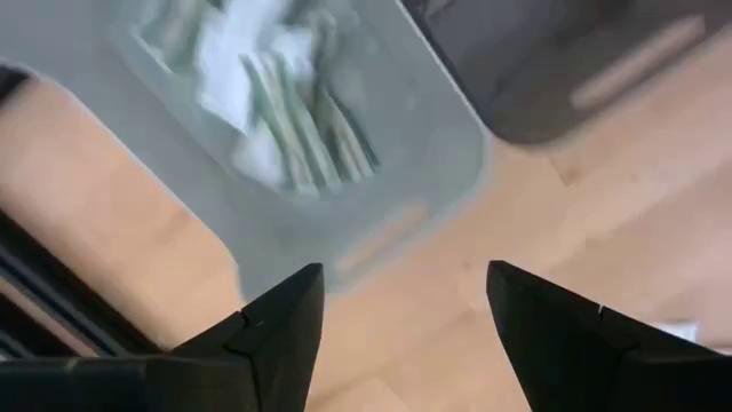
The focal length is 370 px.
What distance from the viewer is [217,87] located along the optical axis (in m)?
0.212

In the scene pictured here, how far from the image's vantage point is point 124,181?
0.776 ft

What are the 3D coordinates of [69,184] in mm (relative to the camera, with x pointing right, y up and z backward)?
(-194, 16, -237)

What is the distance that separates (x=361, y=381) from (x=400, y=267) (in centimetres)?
10.4

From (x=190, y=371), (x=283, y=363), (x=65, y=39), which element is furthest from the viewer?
(x=65, y=39)

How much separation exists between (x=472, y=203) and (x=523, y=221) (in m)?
0.037

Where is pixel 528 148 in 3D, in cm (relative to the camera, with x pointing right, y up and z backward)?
(9.9, 3.8, -22.8)

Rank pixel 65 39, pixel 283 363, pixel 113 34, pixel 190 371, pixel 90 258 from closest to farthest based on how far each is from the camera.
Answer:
1. pixel 190 371
2. pixel 283 363
3. pixel 65 39
4. pixel 113 34
5. pixel 90 258

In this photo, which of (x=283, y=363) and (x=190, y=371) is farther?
(x=283, y=363)

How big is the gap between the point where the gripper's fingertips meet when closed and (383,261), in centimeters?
14.6

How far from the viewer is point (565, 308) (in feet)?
0.240

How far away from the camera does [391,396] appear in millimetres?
293

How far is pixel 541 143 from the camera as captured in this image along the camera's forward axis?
0.227m

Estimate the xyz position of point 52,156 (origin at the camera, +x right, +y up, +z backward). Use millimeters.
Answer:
(-200, 34, -231)

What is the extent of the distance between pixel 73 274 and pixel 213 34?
0.635 feet

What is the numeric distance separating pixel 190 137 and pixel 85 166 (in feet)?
0.243

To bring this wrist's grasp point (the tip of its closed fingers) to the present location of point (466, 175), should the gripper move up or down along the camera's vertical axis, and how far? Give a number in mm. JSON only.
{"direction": "up", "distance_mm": 41}

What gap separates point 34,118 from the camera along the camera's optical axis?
224 millimetres

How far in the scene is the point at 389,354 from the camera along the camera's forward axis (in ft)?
0.918

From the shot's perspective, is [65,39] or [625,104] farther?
[625,104]

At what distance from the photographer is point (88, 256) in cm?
25.4

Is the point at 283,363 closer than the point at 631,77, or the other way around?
the point at 283,363

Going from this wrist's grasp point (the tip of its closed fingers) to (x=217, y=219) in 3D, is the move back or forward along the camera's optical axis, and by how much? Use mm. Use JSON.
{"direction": "forward", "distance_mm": 96}

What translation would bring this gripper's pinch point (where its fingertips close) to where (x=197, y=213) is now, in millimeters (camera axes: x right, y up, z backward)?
(-100, 17, -84)

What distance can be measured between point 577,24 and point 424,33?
0.282 ft

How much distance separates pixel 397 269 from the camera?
25.6cm
